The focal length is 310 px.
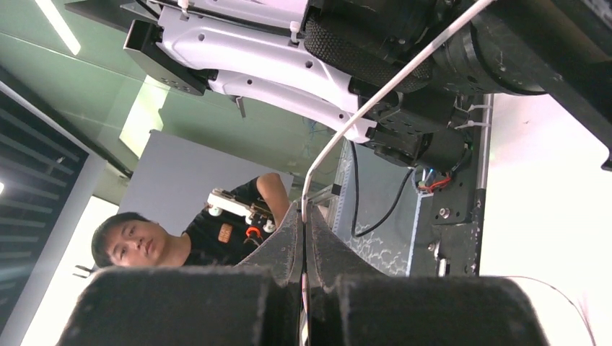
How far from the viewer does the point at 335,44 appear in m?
0.161

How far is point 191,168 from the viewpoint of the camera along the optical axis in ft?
7.009

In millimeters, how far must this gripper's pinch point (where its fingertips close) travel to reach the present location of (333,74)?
113

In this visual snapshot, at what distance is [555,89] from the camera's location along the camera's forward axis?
91 mm

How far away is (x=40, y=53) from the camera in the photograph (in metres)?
2.055

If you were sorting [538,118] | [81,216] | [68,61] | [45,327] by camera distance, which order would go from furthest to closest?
1. [81,216]
2. [45,327]
3. [68,61]
4. [538,118]

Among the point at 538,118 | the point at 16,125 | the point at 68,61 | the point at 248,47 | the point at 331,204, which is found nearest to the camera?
the point at 248,47

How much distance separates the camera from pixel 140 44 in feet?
0.817

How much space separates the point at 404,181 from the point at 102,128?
286.6 cm

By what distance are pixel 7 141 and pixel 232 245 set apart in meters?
2.480

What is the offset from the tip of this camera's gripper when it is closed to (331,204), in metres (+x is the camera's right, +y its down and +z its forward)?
(0.069, 0.074, 0.763)

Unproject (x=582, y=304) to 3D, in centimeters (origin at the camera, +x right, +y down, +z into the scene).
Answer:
(21.4, 10.3, 24.1)

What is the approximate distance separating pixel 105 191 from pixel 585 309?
3857mm

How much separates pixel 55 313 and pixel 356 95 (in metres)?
3.808

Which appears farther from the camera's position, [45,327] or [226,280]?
[45,327]

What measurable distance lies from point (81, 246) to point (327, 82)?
3753 mm

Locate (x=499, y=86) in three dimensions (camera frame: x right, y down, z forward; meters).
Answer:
(0.085, -0.039, 0.137)

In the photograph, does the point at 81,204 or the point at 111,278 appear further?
the point at 81,204

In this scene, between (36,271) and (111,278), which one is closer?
(111,278)

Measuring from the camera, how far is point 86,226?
124.23 inches

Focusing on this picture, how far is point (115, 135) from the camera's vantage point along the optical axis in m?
2.679

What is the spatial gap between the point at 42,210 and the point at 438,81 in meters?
3.775

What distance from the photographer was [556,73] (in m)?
0.084

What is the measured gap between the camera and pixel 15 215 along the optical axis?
2.668 metres

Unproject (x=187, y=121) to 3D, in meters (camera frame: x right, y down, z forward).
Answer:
(-0.871, -0.372, 2.228)

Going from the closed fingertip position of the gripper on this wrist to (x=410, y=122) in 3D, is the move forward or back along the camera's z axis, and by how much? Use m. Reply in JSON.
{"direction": "forward", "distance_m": 0.069}

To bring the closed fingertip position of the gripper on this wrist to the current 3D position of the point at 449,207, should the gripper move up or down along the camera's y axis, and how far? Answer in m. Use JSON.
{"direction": "down", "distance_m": 0.029}
